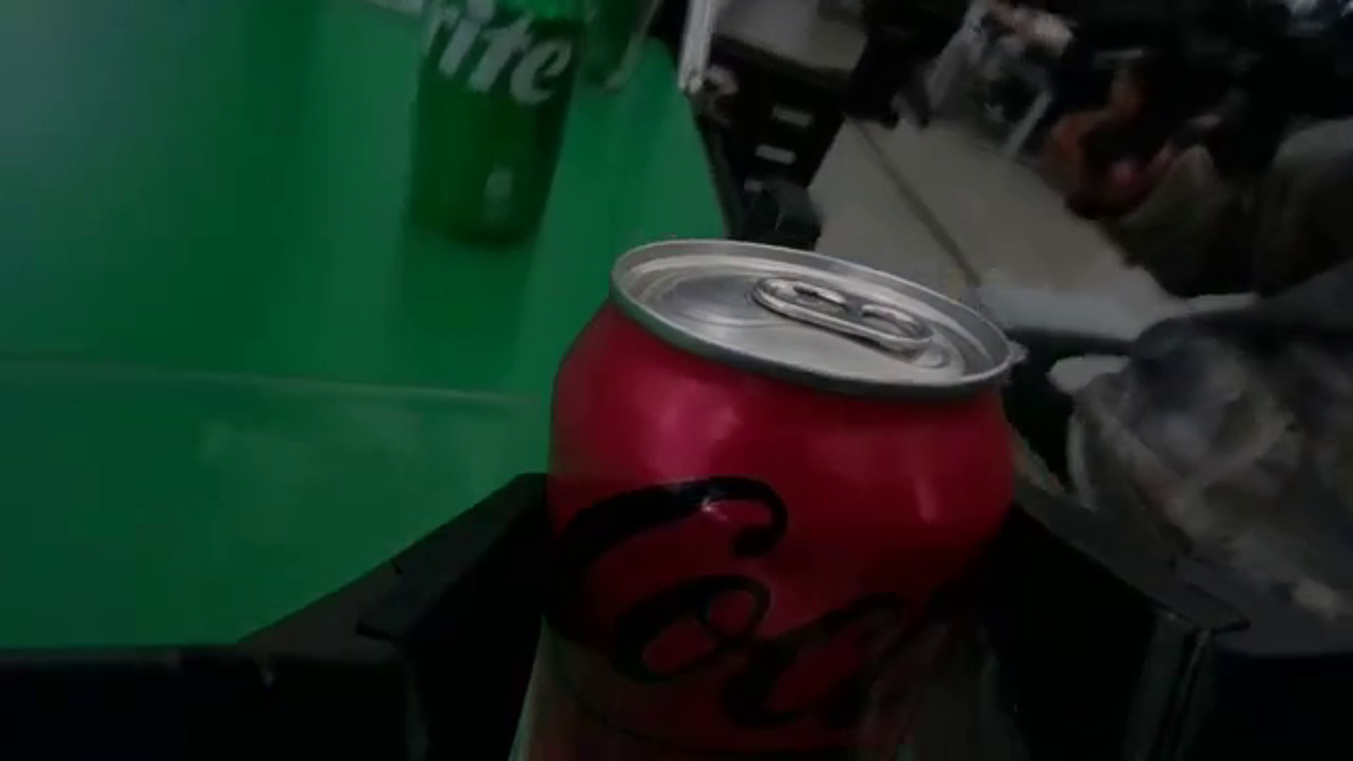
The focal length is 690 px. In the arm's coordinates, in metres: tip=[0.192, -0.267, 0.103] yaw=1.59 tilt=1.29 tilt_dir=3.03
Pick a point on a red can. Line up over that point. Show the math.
Red can: pixel (783, 508)
Going straight down, the gripper lands at: (744, 506)
Error right in the picture ≈ -0.009 m (measured in the arm's xy plane; from this camera angle, the point appears right of the landing spot)
Error up in the picture ≈ -0.024 m
Picture right, in the arm's axes = (cos(yaw), sin(yaw)) = (cos(1.59), sin(1.59)) = (-0.019, 1.000)
Picture up, in the arm's axes = (-sin(yaw), cos(yaw)) = (-1.000, -0.019)
Move = error right * picture right + error up * picture up = -0.009 * (-0.019, 1.000) + (-0.024) * (-1.000, -0.019) = (0.024, -0.009) m
New position = tip + move = (0.192, -0.267) + (0.024, -0.009) = (0.216, -0.276) m
Distance to move = sqrt(0.024^2 + (-0.009)^2) = 0.026 m
Lined up before moving (within 0.02 m)? 0.026 >= 0.02, so no
